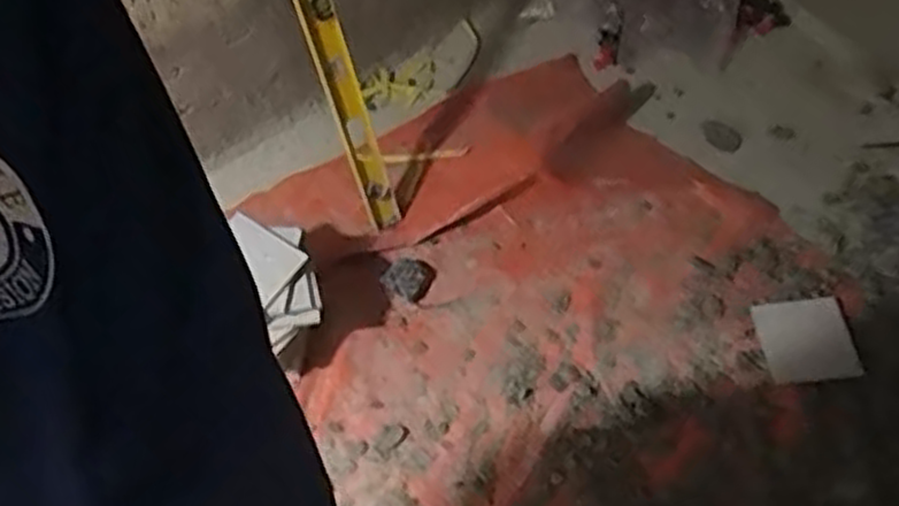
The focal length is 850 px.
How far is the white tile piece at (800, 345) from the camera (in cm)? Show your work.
Opposite edges: (761, 347), (851, 337)
True span ≈ 15.9 cm
Apparent span = √((851 - 761)² + (347 - 337)²) = 91 px
Distance from the camera = focal length × true span / apparent span = 850 × 15.9 / 91 = 148.5 cm
